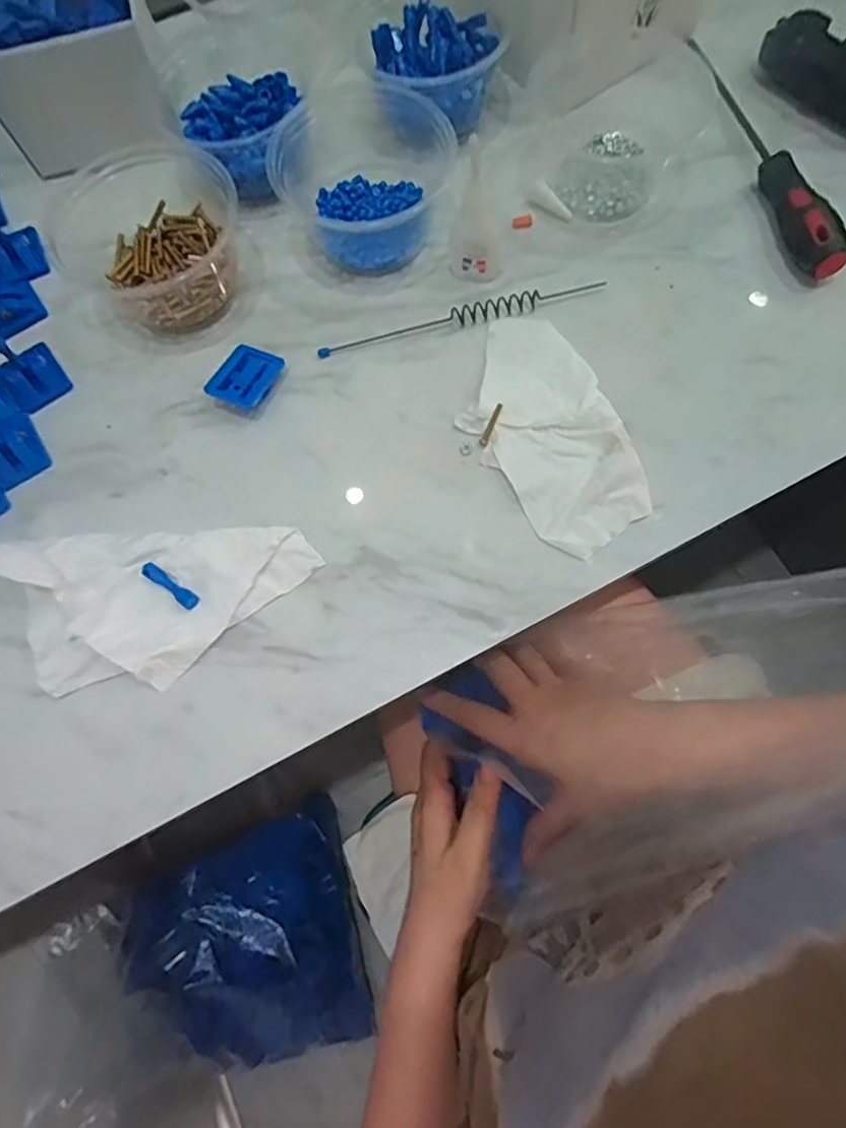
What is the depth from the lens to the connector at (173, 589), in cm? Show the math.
Edge pixels: (143, 564), (196, 606)
Actual span parallel to the image plane ≈ 3.9 cm
Span in the image = √((196 - 143)² + (606 - 564)²) = 68 px
Focal length ≈ 590 px
Distance from the camera = focal length × actual span / span in the image = 590 × 3.9 / 68 = 33.8 cm
